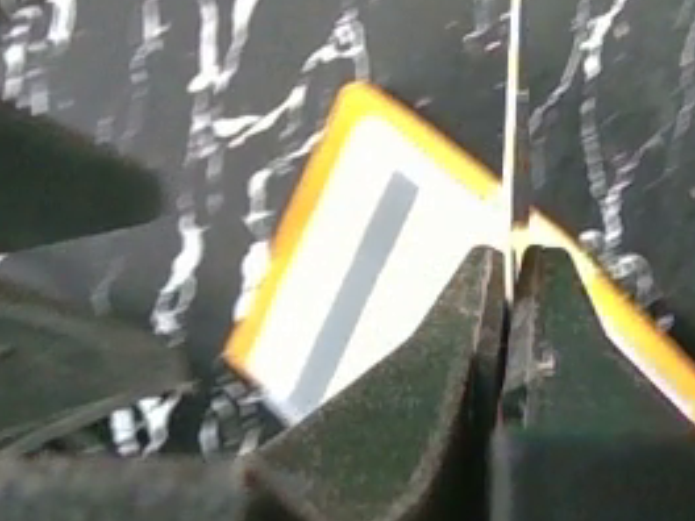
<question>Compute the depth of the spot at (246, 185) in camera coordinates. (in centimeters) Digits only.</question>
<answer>38.6</answer>
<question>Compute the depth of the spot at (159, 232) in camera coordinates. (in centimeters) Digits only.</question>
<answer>41.8</answer>
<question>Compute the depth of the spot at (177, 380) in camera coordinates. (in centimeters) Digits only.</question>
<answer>26.3</answer>
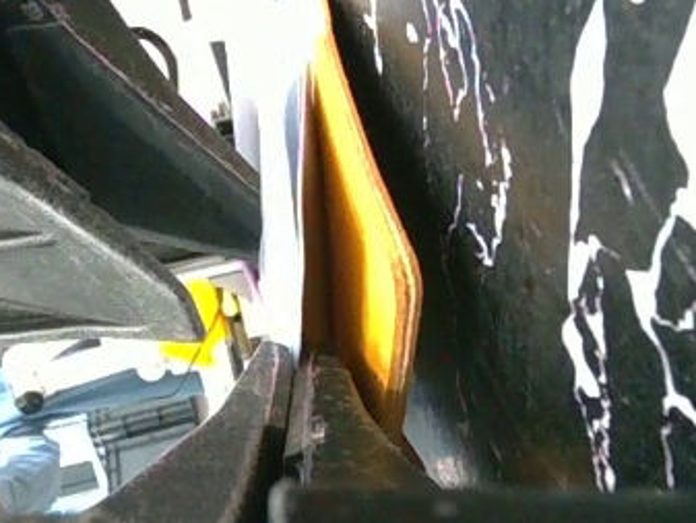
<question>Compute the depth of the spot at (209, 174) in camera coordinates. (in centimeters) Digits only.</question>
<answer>19.2</answer>
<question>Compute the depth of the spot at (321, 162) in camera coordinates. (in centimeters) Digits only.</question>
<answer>14.4</answer>
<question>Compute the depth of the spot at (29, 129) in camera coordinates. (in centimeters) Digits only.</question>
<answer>21.3</answer>
